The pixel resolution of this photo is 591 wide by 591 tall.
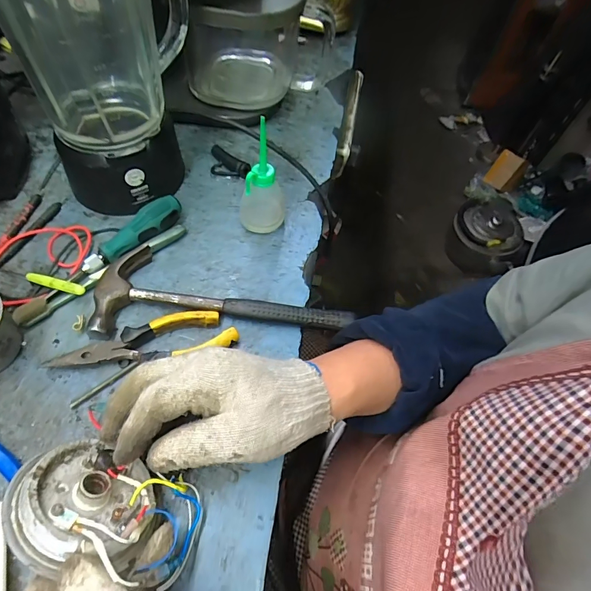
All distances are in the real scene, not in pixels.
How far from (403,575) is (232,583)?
4.54 inches

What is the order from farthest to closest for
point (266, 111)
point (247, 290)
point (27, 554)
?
point (266, 111) > point (247, 290) > point (27, 554)

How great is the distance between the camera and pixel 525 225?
169.2cm

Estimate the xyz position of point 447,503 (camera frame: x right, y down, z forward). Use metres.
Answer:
(0.100, 0.141, 0.269)

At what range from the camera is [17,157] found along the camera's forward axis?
43.4 cm

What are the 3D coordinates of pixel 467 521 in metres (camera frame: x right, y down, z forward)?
(0.107, 0.144, 0.256)

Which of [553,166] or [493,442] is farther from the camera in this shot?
[553,166]

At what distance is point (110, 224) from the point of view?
0.420m

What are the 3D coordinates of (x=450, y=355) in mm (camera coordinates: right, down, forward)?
(128, 52, 345)

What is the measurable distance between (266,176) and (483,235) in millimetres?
1261

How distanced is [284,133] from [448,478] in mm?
467

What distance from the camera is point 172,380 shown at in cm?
24.8

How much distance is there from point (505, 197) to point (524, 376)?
1696 millimetres

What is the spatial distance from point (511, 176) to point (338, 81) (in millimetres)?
1403

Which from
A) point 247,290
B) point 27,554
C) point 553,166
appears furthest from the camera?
point 553,166

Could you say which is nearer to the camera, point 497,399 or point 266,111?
point 497,399

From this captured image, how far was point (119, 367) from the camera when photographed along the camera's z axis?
1.089 feet

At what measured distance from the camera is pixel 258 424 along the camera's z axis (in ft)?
0.806

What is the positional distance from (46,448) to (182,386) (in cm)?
15.2

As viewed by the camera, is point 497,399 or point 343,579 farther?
point 343,579

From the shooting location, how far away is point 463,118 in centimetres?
225.5

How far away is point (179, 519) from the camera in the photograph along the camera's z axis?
0.277 meters

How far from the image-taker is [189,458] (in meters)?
0.242
